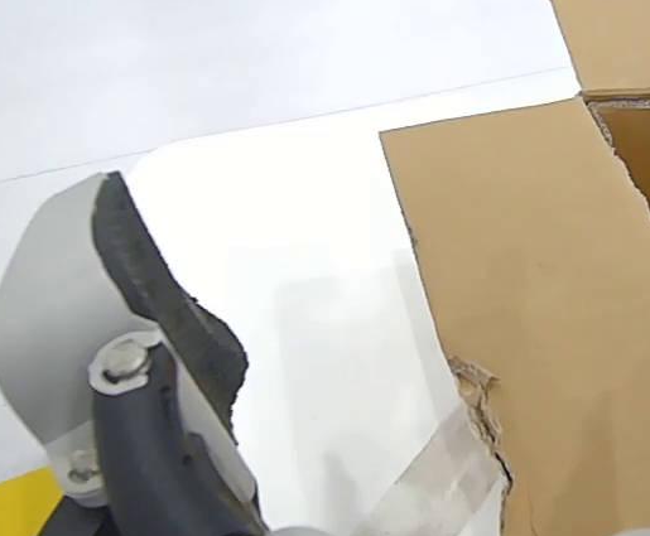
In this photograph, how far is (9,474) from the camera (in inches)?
41.70

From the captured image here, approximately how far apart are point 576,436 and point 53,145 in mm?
1390

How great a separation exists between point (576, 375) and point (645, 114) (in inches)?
7.41

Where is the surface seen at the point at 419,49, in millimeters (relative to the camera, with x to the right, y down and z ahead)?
(245, -587, 1573)

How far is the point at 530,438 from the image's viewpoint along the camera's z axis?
0.737 feet

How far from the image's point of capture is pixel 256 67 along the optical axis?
60.15 inches

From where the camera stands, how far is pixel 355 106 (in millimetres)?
1462

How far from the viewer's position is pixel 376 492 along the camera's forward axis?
366 millimetres

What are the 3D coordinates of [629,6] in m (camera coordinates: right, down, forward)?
(0.189, -0.165, 0.337)

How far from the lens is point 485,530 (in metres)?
0.346

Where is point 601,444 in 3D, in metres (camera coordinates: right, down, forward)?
(0.103, 0.068, 0.221)

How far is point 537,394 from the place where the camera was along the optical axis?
233mm

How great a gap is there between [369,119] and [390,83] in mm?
1031

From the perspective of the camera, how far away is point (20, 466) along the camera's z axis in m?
1.066

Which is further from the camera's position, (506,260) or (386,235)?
(386,235)

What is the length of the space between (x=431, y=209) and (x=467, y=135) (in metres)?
0.052

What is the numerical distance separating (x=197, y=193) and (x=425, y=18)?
1382mm

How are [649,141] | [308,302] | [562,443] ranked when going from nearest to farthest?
[562,443]
[649,141]
[308,302]

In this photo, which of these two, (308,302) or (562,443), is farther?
(308,302)

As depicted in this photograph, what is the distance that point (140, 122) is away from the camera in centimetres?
143.5

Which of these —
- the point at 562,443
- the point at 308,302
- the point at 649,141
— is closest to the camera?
the point at 562,443

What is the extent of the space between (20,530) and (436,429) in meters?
0.858

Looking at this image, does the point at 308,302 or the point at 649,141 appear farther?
the point at 308,302
